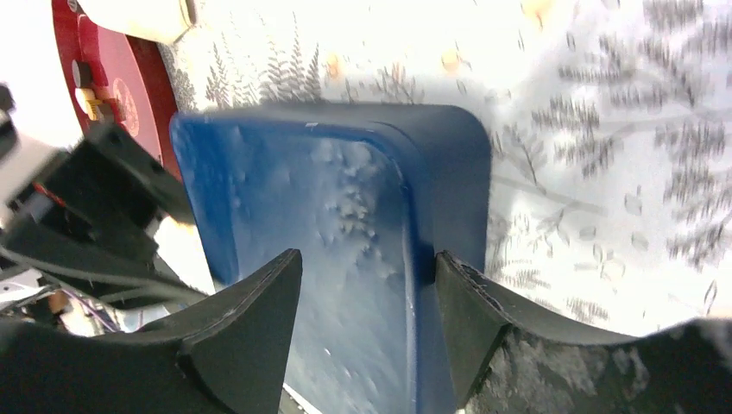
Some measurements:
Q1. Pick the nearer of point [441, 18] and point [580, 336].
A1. point [580, 336]

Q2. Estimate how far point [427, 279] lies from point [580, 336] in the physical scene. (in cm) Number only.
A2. 8.1

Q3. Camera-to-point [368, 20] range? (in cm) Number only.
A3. 19.5

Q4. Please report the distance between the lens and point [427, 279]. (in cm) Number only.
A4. 14.1

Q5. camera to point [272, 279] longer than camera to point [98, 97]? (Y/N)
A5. N

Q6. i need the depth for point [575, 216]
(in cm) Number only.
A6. 15.8

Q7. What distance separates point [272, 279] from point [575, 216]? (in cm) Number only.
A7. 12.8

